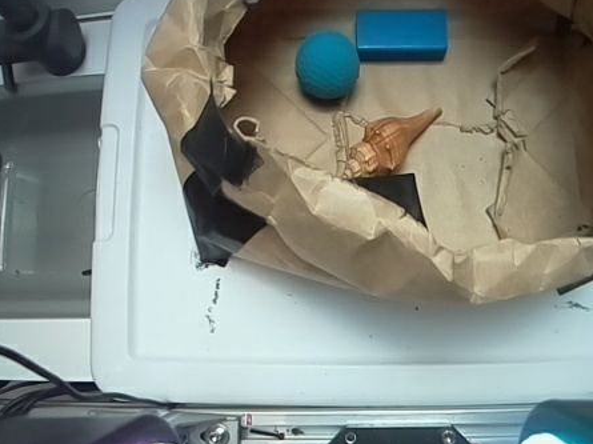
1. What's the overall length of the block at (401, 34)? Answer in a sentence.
At full length, the block at (401, 34) measures close to 6.8 cm.
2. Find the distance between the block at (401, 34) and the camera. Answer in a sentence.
The camera sees the block at (401, 34) at a depth of 31.7 cm.
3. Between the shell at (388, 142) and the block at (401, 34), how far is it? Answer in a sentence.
The direct distance between the block at (401, 34) and the shell at (388, 142) works out to 8.9 cm.
